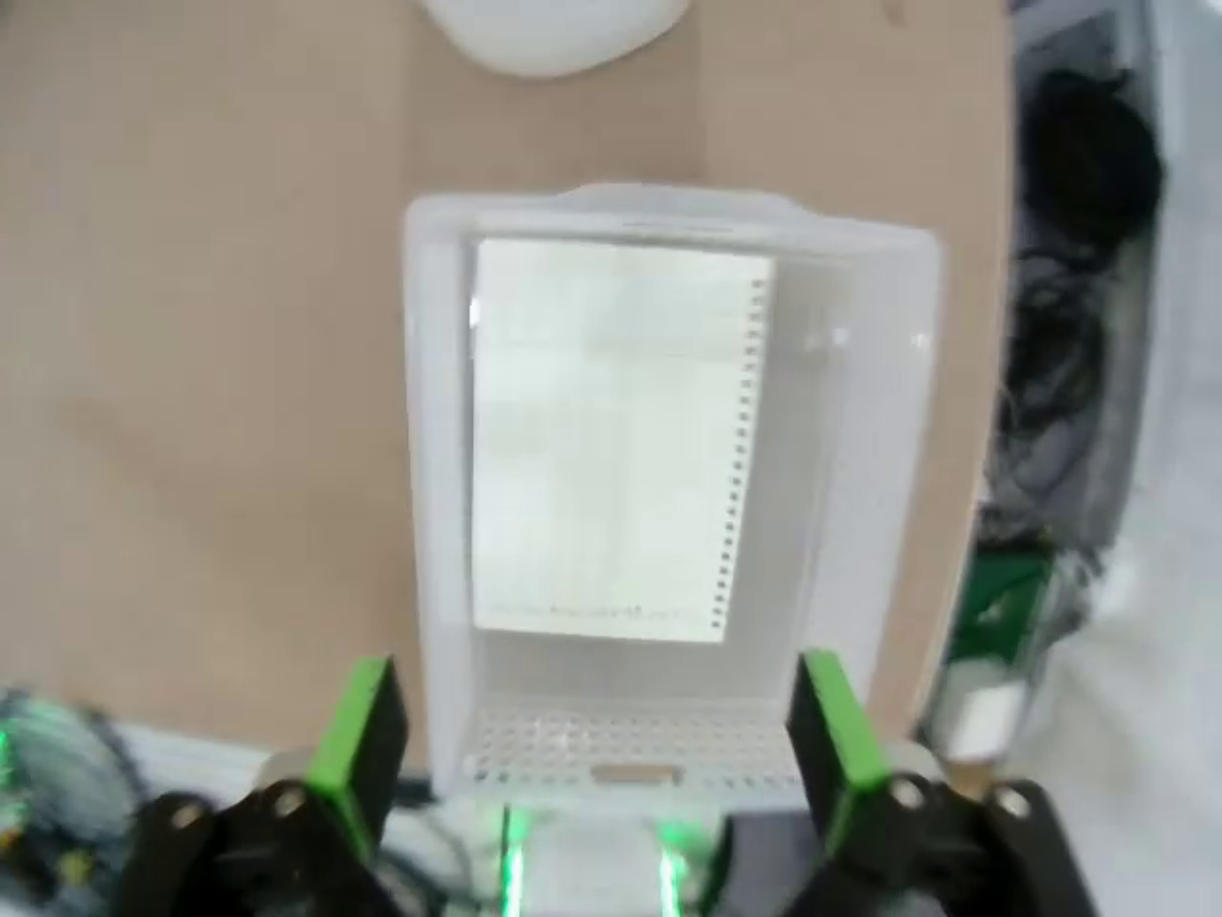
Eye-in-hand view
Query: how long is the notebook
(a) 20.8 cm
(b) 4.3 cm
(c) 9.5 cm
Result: a
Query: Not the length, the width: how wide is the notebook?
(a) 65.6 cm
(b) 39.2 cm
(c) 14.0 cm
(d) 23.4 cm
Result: c
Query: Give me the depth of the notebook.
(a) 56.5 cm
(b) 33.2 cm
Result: b
